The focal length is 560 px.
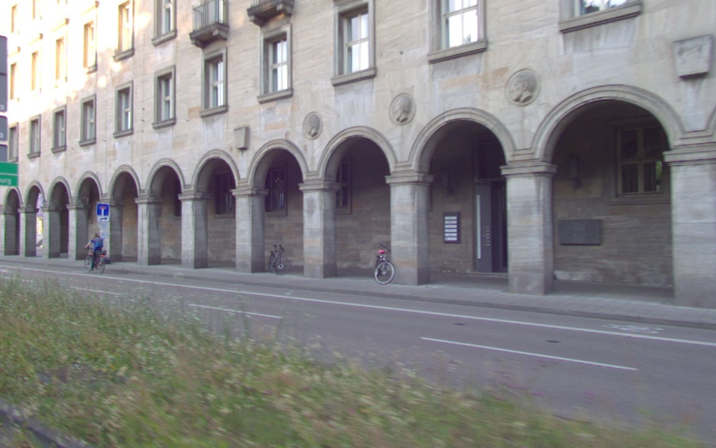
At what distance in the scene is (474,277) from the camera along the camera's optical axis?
61.7ft

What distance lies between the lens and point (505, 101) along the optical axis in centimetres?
1507

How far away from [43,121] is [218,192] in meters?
14.0

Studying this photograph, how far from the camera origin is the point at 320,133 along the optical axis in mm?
18980

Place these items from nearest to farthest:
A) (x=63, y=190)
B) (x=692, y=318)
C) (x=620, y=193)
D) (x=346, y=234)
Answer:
(x=692, y=318), (x=620, y=193), (x=346, y=234), (x=63, y=190)

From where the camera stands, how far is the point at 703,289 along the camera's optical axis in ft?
41.1

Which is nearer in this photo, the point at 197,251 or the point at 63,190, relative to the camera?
the point at 197,251

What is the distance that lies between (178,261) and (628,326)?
23.0 metres

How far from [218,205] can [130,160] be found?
4811 mm

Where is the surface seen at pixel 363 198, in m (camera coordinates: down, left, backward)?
(-0.99, -0.18, -22.20)

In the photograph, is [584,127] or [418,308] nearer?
[418,308]

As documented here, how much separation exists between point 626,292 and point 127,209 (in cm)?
2762

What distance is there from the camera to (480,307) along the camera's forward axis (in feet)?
43.6

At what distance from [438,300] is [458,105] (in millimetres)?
5376

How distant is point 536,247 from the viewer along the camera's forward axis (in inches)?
575

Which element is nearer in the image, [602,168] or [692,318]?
[692,318]

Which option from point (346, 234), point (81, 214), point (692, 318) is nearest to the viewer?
point (692, 318)

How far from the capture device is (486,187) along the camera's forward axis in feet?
61.9

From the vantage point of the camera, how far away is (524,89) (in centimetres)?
1465

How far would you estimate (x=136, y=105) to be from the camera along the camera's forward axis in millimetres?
26131

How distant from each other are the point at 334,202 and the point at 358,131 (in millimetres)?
2709

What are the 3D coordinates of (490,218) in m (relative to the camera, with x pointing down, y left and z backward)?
(-0.20, -4.27, -18.82)

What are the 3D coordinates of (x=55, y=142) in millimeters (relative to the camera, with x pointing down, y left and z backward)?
(-4740, 18039, -31790)
